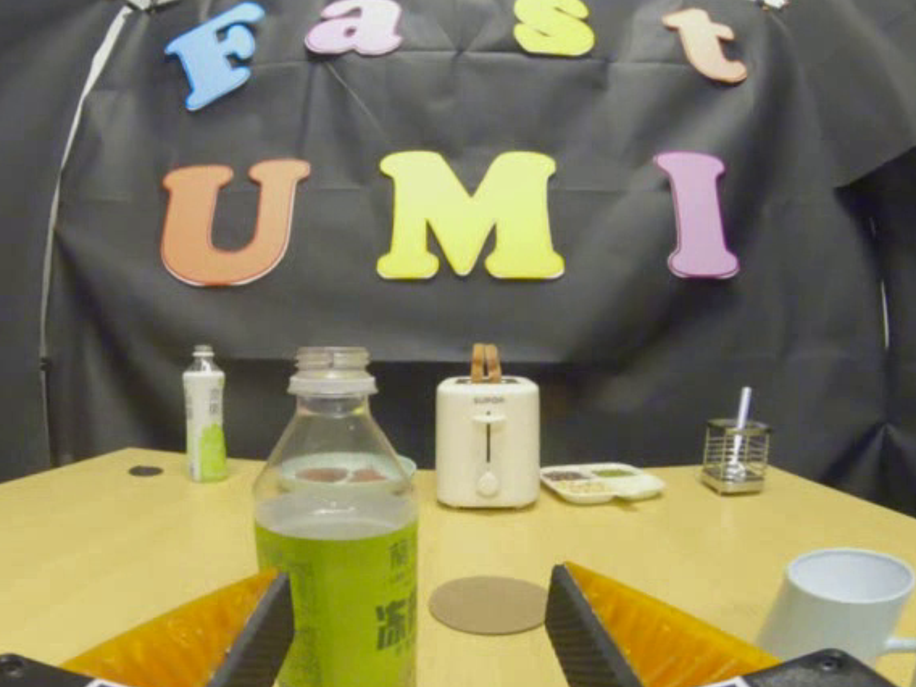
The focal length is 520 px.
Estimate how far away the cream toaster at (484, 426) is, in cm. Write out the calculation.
Real size ≈ 12.2 cm
Edge pixels: (436, 426), (539, 426)
Size in the image = 539 − 436 = 103 px
Depth = focal length × real size / size in the image = 520 × 12.2 / 103 = 61.6 cm
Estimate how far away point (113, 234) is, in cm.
88.4
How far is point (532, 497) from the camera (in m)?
0.596
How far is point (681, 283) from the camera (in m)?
0.873
